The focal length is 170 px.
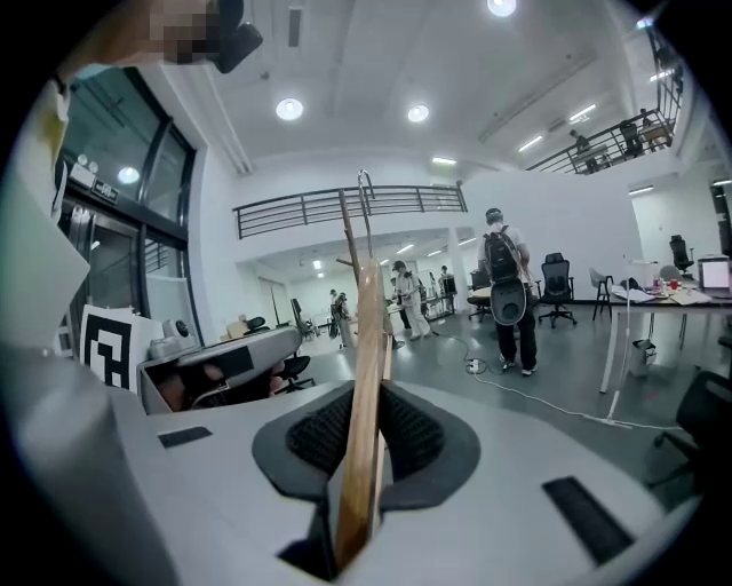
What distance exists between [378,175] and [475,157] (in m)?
4.039

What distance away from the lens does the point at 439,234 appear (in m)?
5.350

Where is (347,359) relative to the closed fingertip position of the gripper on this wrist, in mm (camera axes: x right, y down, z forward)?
(-483, 1384, 3537)

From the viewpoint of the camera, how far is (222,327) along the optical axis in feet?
8.292

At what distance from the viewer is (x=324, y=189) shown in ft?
13.748

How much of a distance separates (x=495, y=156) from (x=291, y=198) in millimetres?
7407

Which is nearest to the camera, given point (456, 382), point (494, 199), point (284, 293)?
point (456, 382)

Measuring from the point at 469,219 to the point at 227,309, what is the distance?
7.283 m

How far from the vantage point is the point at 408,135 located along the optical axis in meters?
4.057

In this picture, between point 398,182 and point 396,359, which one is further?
point 398,182

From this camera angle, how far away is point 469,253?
6032 mm

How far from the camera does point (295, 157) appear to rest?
3965 millimetres

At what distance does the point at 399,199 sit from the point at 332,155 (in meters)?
2.447

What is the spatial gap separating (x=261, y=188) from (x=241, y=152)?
3.468 ft

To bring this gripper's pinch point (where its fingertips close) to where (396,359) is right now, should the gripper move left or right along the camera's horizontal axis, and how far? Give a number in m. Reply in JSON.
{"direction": "right", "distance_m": 0.493}

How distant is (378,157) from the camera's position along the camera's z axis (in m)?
4.668

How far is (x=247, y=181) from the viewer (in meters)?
3.645

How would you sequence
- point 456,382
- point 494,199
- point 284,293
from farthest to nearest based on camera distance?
point 284,293 → point 494,199 → point 456,382

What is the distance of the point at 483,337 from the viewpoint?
9.363 feet

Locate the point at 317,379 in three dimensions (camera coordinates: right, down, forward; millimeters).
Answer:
(-951, 1555, 2917)

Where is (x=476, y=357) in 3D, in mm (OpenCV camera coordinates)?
(1581, 942, 2260)

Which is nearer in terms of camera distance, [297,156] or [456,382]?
[456,382]

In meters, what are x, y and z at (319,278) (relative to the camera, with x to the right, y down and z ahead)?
(-2.183, -0.675, 7.421)

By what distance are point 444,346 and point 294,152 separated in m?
6.058

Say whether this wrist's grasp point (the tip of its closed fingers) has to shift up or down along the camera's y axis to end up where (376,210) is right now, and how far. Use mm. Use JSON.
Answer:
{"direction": "up", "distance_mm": 2381}

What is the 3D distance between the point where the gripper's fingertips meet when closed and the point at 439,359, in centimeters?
287.0

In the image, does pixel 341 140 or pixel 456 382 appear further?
pixel 341 140
